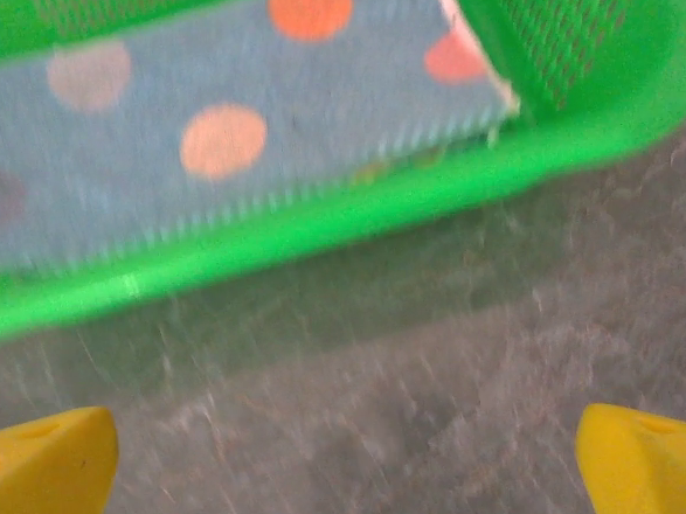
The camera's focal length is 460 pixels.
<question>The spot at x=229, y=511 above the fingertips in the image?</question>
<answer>no</answer>
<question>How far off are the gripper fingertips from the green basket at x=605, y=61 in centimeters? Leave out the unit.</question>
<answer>18.4</answer>
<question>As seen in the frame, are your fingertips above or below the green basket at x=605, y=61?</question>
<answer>below</answer>
